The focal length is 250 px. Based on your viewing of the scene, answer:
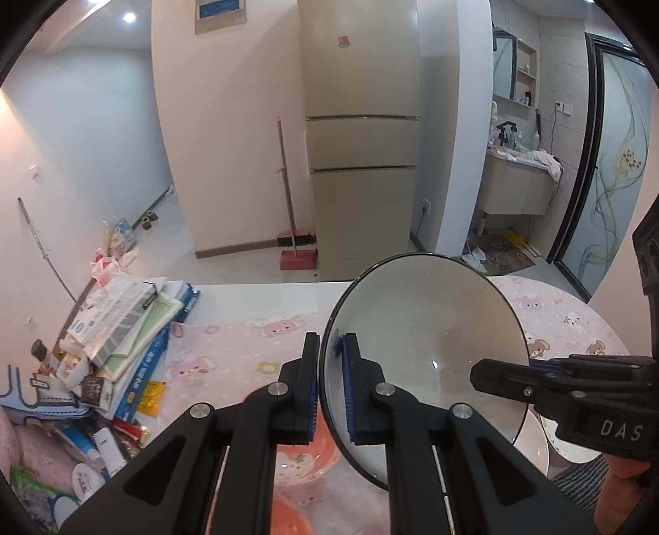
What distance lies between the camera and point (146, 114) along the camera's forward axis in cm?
221.6

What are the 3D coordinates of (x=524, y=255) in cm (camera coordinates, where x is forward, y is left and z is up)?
(170.0, -169.4, 16.8)

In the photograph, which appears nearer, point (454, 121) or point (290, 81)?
point (454, 121)

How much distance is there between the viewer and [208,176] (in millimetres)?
1422

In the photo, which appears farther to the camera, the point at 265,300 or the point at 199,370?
the point at 265,300

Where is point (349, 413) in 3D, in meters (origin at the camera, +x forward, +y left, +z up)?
(0.074, -0.007, -0.045)

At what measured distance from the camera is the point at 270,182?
4.908ft

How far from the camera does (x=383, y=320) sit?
0.136 m

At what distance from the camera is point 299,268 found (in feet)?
5.331

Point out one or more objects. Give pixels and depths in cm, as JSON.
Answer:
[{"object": "bowl", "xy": [424, 353], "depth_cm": 14.0}, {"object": "pink cartoon tablecloth", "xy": [246, 353], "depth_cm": 36.0}]

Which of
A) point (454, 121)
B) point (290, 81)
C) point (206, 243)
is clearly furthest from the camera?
point (206, 243)

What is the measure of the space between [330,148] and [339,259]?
617 millimetres

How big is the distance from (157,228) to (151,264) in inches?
30.63

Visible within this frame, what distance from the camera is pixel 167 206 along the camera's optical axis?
279.3cm

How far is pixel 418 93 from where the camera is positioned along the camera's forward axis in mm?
854

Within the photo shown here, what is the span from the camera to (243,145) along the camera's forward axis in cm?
132.7

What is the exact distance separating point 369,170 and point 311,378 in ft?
3.728

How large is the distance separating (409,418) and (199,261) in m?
2.004
